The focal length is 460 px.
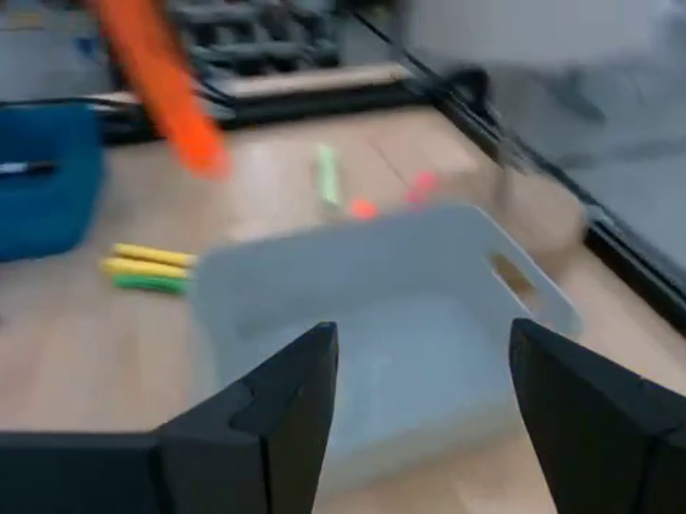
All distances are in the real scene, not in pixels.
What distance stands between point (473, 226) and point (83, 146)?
37.3 centimetres

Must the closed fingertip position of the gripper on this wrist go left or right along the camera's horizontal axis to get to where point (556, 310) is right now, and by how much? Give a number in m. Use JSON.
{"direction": "right", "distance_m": 0.100}

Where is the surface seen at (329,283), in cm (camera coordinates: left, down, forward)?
(0.9, 1.9, 32.5)

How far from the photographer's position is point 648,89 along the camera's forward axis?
9.331ft

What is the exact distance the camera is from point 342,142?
1.857 ft

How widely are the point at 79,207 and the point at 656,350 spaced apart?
1.571ft

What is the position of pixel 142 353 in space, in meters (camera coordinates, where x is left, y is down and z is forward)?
(0.139, 0.067, 0.328)

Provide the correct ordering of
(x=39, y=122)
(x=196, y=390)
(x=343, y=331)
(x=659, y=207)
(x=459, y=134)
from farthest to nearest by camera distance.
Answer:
(x=659, y=207) > (x=459, y=134) > (x=39, y=122) > (x=343, y=331) > (x=196, y=390)

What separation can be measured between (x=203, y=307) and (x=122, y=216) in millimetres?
238

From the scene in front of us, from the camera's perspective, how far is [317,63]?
2.109 metres

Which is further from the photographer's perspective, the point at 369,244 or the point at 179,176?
the point at 179,176

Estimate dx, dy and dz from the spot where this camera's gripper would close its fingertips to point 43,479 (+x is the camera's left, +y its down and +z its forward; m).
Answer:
(0.041, -0.002, -0.071)

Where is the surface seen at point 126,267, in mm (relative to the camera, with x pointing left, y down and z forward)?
(171, 9, 378)

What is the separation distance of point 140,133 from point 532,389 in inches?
23.07

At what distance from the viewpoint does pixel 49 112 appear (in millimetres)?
492

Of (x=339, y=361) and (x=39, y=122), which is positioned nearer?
(x=339, y=361)

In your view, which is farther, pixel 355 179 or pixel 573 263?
pixel 355 179

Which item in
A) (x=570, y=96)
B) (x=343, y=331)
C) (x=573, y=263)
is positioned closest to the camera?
(x=343, y=331)

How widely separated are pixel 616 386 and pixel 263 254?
24.6 cm

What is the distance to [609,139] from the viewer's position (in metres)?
2.340

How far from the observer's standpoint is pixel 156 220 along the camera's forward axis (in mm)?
453

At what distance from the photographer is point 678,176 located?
2038mm

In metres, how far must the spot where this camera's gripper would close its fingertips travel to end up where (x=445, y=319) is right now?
0.234

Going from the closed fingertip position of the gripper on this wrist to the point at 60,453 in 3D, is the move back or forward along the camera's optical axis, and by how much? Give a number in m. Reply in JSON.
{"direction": "back", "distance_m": 0.072}

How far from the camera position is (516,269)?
0.943 ft

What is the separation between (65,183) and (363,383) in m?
0.294

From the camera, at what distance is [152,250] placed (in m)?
0.390
